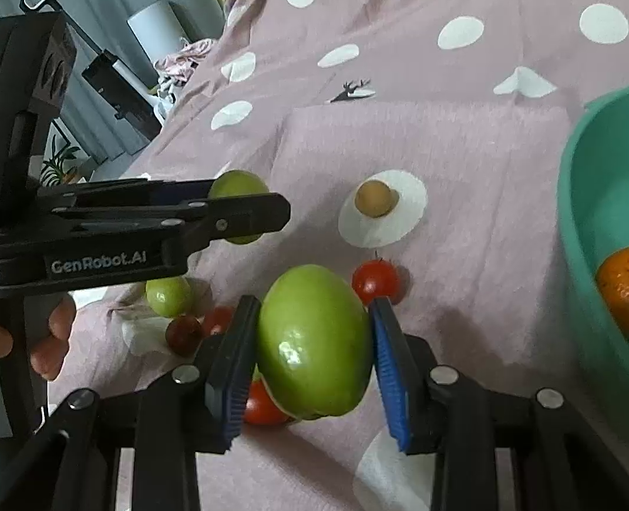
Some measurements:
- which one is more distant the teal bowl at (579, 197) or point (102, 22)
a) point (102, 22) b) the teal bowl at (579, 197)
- a)
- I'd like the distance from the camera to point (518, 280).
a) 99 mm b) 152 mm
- b)
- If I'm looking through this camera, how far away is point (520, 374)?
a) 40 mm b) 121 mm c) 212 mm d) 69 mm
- b)
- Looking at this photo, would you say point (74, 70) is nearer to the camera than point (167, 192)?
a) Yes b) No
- b)
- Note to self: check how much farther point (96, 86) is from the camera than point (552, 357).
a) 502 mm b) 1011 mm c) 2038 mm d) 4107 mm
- b)
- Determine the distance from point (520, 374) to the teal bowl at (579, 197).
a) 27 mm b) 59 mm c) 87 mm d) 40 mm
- c)
